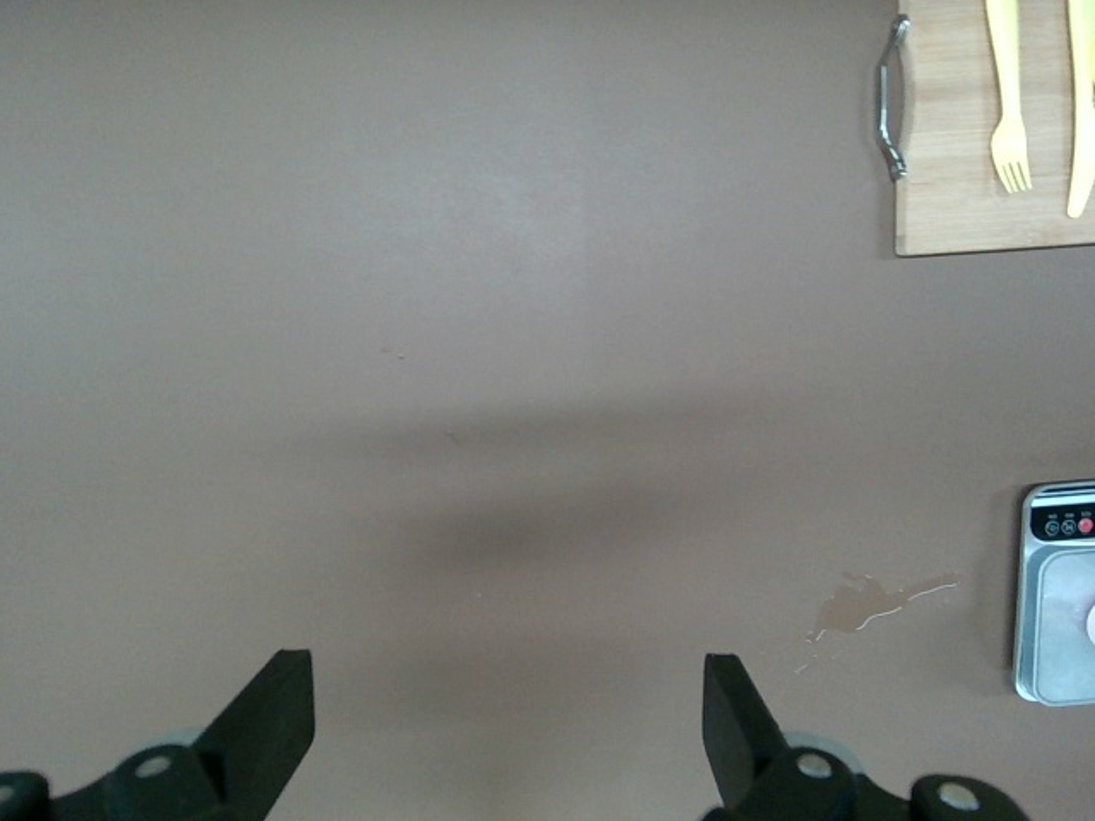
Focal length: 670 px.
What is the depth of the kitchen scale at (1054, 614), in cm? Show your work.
Actual size: about 20.0 cm
Edges: (1054, 484), (1054, 705)
Size in the image = 705 - 484 = 221 px
Distance = focal length * actual size / size in the image = 670 * 20.0 / 221 = 60.6 cm
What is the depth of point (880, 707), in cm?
61.5
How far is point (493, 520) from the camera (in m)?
0.566
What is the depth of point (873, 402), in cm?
55.8
